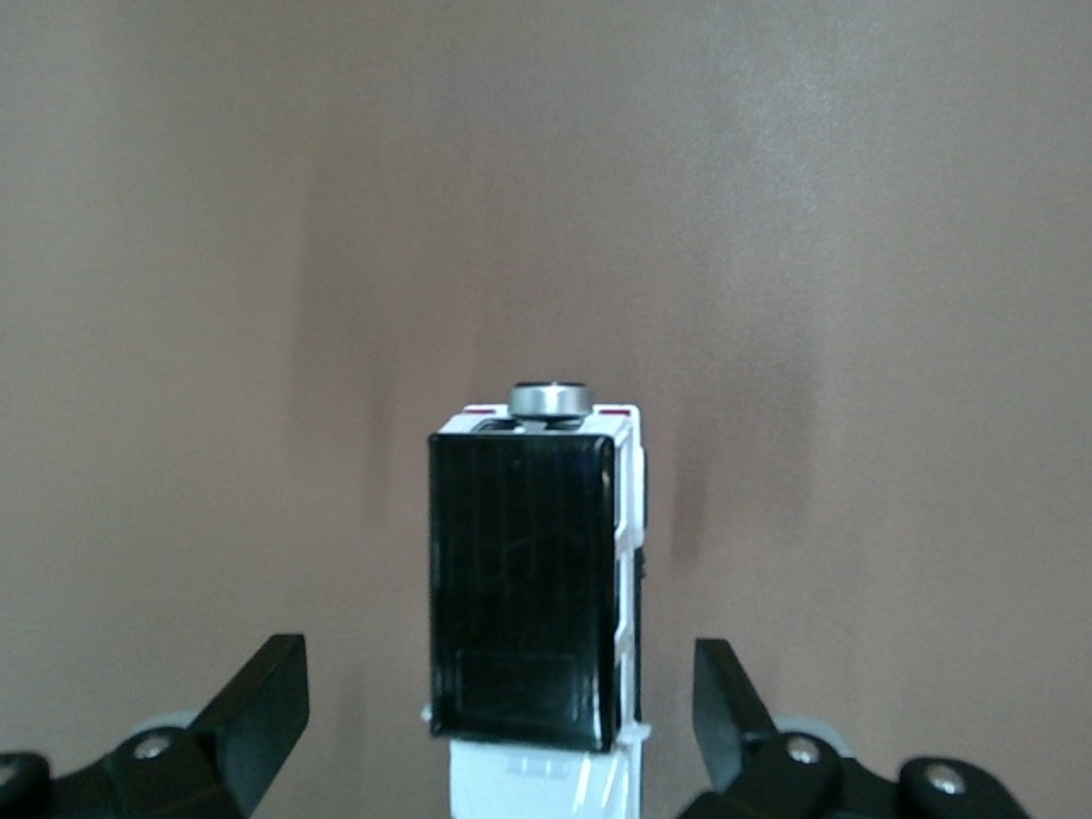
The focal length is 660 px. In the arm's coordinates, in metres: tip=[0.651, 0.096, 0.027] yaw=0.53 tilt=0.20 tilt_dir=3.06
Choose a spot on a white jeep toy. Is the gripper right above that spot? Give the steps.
White jeep toy: pixel (543, 599)
Going straight down, the gripper lands at: (506, 652)
Offset right in the picture ≈ 0.015 m
Offset up in the picture ≈ 0.023 m
Picture right, in the arm's axes = (cos(yaw), sin(yaw)) = (cos(0.53), sin(0.53)) = (0.863, 0.506)
Picture up, in the arm's axes = (-sin(yaw), cos(yaw)) = (-0.506, 0.863)
Move = offset right * picture right + offset up * picture up = 0.015 * (0.863, 0.506) + 0.023 * (-0.506, 0.863) = (0.001, 0.027) m
Target = tip + move = (0.651, 0.096) + (0.001, 0.027) = (0.652, 0.123) m
Length of the move = sqrt(0.001^2 + 0.027^2) = 0.027 m
Lined up (within 0.02 m)? 0.027 >= 0.02, so no
